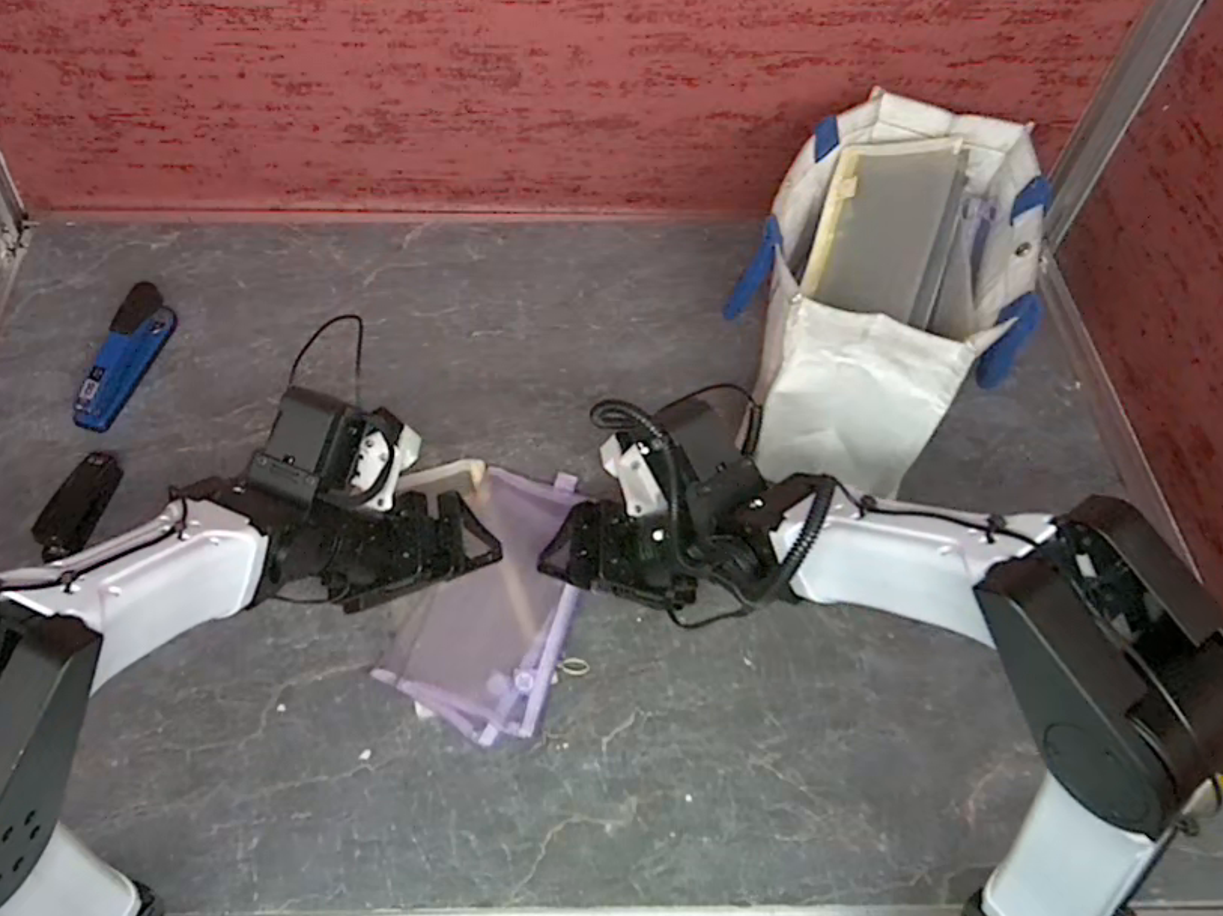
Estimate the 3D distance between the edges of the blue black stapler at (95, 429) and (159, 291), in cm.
15.4
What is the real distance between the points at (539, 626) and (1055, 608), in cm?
48.5
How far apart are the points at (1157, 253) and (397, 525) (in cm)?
81.1
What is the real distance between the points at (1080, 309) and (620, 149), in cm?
54.7
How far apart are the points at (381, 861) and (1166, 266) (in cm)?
91.0
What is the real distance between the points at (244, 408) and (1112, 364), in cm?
91.1
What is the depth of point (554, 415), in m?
1.067
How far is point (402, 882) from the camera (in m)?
0.802
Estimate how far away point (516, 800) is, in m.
0.838
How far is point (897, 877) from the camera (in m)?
0.811
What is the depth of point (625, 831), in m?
0.827
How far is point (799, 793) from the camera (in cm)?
84.7
